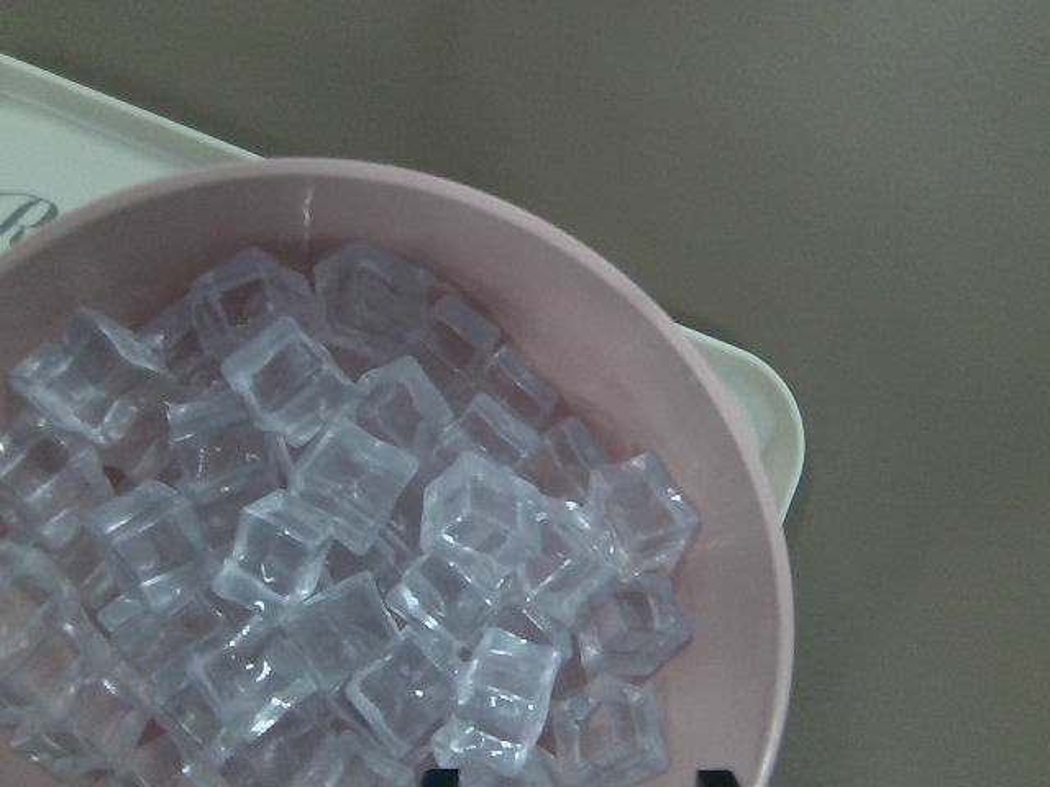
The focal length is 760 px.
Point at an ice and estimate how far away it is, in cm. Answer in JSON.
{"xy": [286, 376], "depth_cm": 18.8}
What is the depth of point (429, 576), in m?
0.191
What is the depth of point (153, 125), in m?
0.231
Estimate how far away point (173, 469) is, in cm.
19.0
